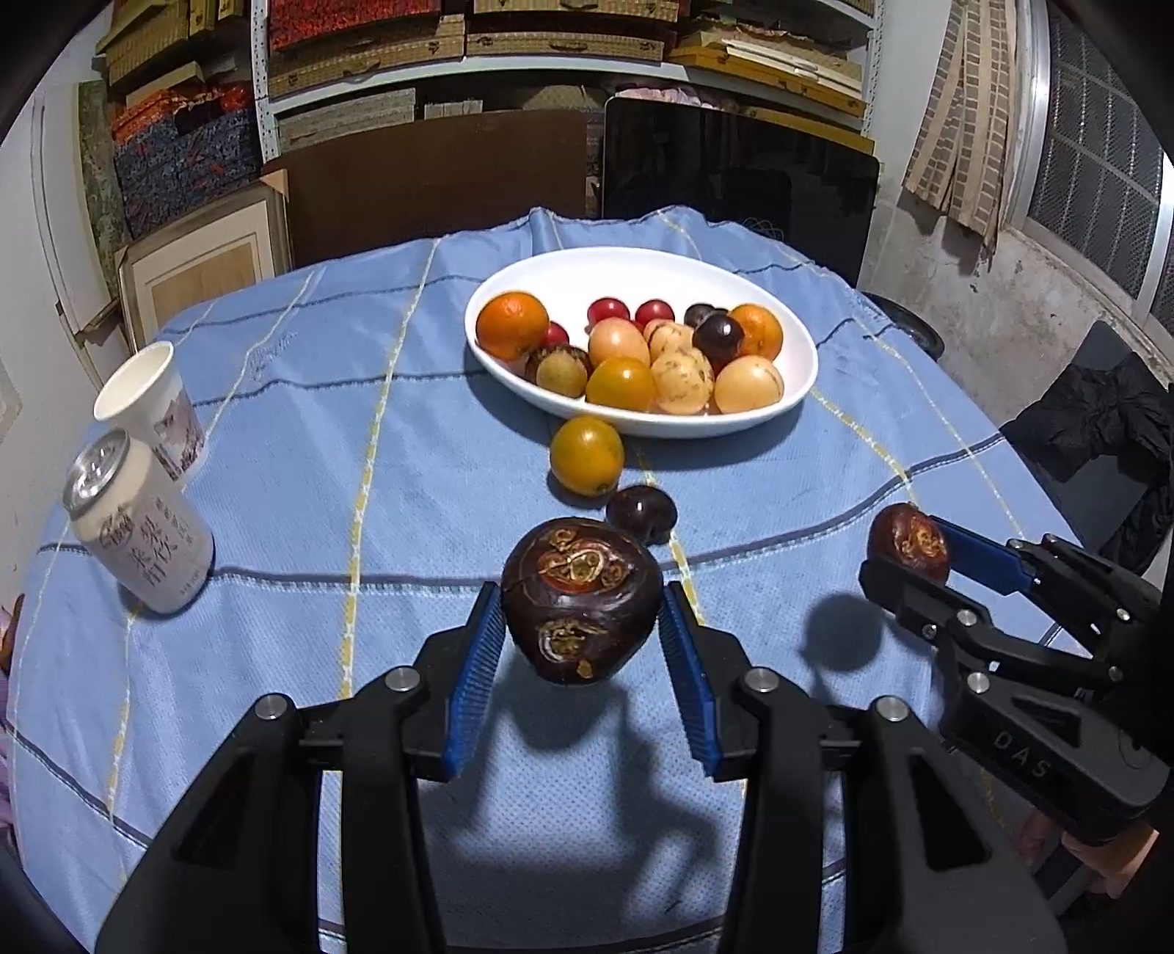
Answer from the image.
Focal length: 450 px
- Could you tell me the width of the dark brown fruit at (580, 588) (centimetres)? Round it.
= 4
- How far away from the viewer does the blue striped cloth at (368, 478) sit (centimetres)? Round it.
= 24
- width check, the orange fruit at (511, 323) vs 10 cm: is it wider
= No
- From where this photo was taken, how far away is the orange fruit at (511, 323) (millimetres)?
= 250
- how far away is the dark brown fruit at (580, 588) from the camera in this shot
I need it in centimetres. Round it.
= 11
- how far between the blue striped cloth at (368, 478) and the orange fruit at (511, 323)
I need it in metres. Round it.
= 0.12
